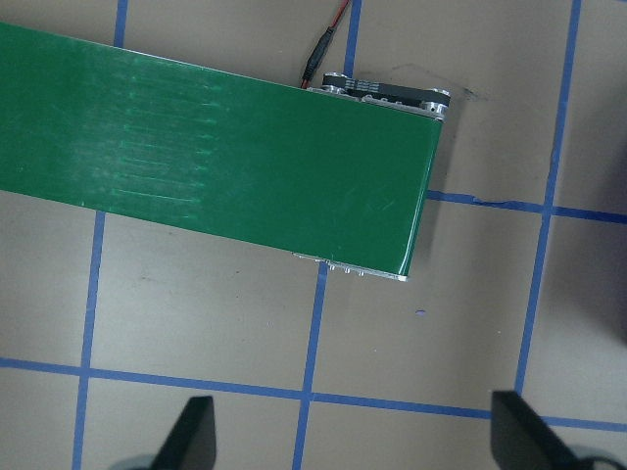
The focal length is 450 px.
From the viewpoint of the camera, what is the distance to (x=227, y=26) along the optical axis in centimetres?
47.7

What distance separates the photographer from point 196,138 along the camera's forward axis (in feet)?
1.371

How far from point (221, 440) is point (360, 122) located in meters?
0.378

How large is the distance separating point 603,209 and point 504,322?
17.0 centimetres

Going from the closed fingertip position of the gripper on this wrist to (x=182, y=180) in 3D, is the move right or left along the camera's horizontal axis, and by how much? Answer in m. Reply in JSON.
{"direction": "left", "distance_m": 0.137}

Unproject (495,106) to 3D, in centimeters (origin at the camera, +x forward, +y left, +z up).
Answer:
(49.4, -19.2, 13.8)

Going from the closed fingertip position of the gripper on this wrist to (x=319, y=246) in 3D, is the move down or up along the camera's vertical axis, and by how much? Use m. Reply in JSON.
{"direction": "up", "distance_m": 0.047}

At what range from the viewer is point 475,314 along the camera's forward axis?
0.510m

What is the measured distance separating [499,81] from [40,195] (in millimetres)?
476

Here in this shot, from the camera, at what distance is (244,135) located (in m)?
0.419

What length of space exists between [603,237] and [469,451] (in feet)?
0.948

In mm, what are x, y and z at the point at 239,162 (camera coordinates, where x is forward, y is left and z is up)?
(420, 74, 65)

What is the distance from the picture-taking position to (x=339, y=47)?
0.483m

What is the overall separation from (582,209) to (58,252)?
0.578 meters

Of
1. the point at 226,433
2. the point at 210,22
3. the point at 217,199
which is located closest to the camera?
the point at 217,199

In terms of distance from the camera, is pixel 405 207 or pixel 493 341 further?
pixel 493 341

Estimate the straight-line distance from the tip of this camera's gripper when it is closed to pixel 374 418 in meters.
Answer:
0.390

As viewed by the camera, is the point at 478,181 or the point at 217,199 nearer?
the point at 217,199

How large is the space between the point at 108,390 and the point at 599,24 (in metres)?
0.673

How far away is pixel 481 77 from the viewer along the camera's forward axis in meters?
0.492

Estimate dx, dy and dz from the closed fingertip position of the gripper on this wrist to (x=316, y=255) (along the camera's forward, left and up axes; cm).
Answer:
(26.7, 1.3, 3.8)

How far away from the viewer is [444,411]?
0.517 m

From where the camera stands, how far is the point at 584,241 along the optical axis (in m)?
0.509

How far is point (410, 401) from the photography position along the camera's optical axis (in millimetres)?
515

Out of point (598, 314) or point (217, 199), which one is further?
point (598, 314)

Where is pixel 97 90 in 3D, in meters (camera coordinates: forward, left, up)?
(0.411, 0.202, 0.129)

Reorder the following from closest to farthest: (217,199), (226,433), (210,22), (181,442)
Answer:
(181,442)
(217,199)
(210,22)
(226,433)
